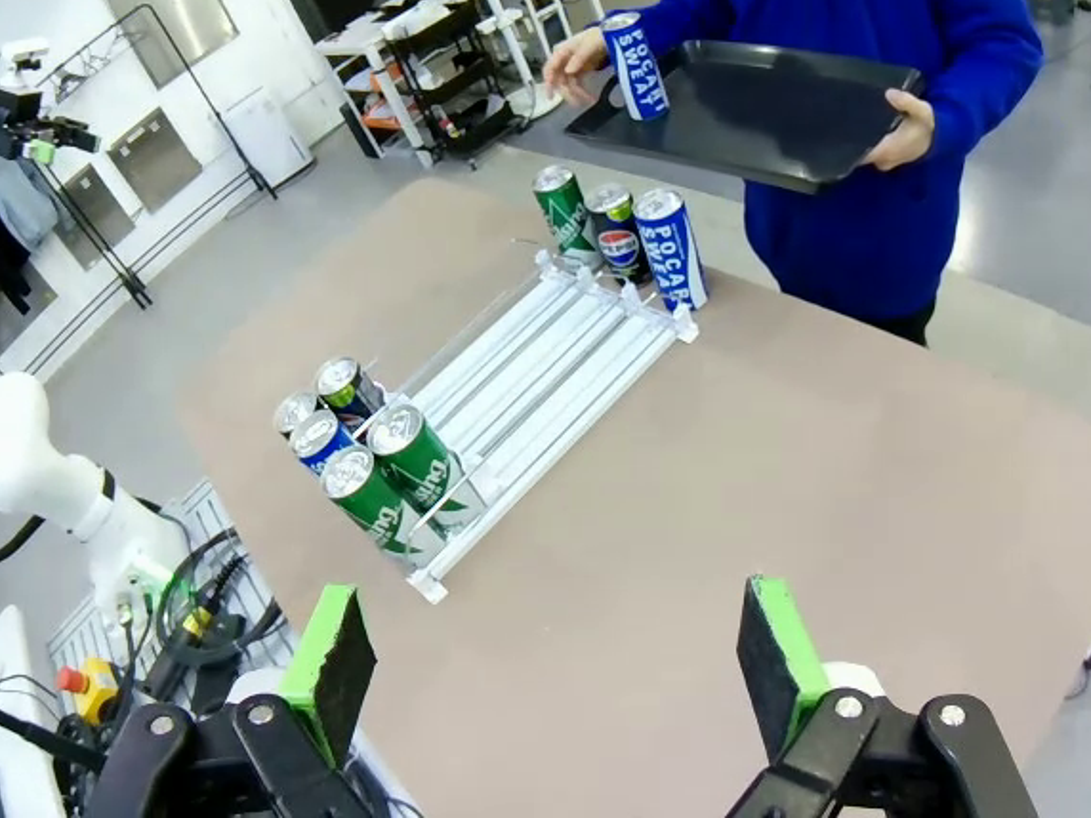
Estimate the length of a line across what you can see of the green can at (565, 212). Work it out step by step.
Actual size ≈ 13.0 cm
Opposite edges: (548, 166), (586, 266)
Size in the image = √((586 - 548)² + (266 - 166)²) = 107 px
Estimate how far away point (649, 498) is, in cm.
59.9
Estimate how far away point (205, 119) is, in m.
3.68
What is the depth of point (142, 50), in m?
3.25
